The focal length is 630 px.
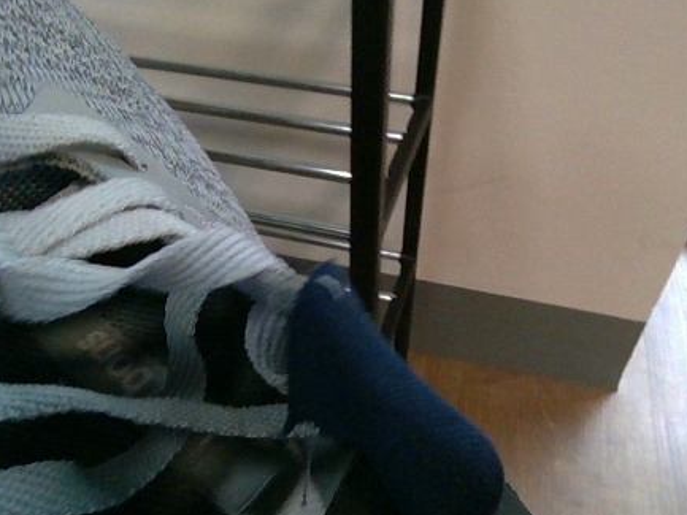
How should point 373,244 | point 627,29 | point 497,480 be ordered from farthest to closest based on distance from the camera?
point 627,29, point 373,244, point 497,480

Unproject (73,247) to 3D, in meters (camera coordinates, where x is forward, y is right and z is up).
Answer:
(0.096, -0.040, 0.001)

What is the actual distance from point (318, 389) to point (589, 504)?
0.639 metres

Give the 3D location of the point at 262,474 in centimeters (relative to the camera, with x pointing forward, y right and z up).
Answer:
(9.7, -1.3, -3.4)

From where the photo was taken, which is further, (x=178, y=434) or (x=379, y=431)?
(x=178, y=434)

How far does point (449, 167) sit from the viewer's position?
562mm

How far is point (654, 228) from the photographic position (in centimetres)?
55.6

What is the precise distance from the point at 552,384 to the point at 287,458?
71.5cm

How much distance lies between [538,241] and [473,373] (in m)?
0.238

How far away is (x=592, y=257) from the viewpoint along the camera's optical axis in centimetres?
58.9

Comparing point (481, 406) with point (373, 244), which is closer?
point (373, 244)

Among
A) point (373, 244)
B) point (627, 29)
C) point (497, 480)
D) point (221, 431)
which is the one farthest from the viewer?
point (627, 29)

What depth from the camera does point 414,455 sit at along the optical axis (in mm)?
72

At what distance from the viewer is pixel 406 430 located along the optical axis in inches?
2.86

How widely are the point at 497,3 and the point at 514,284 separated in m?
0.266

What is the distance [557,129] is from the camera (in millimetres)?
518

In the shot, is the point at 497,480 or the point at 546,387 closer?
the point at 497,480

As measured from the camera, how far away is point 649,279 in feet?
1.926

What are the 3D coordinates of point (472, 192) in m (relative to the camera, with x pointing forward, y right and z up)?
(0.574, 0.117, 0.059)

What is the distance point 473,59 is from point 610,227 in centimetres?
20.2

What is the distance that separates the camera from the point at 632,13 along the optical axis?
45.5 cm

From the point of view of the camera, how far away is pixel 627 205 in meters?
0.547

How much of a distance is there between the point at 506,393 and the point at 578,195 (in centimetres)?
28.8
